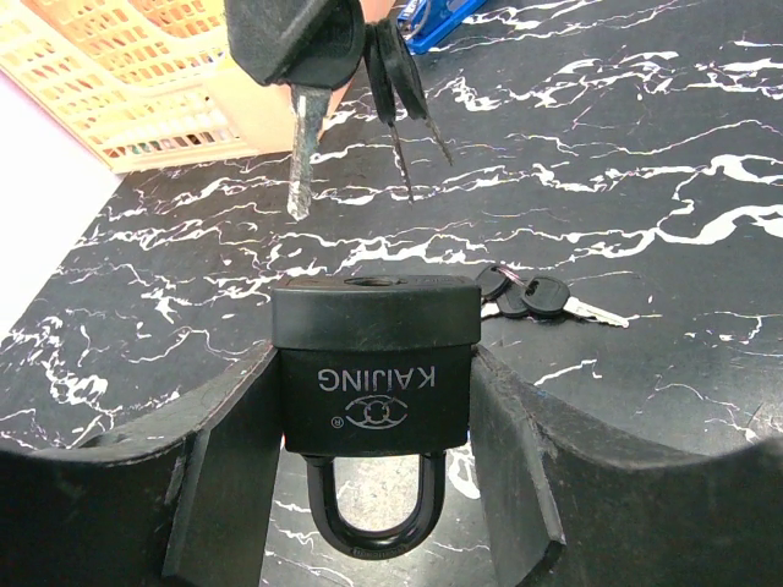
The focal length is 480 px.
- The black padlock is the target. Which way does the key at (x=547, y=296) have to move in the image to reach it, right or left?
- Left
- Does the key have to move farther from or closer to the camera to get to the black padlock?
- Closer
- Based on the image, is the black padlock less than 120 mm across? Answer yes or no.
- Yes
